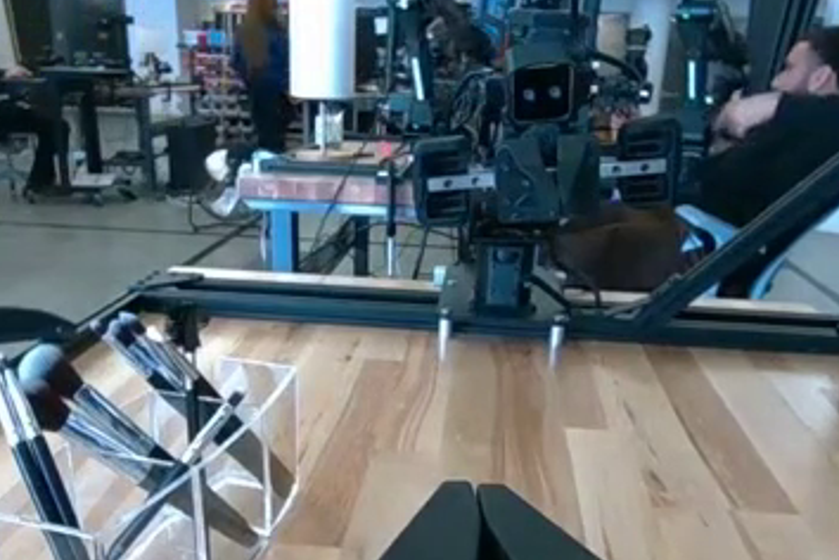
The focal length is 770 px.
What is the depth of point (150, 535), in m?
0.41
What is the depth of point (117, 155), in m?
4.89
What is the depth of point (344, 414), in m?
0.57
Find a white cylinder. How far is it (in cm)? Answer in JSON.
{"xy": [323, 5], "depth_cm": 174.3}
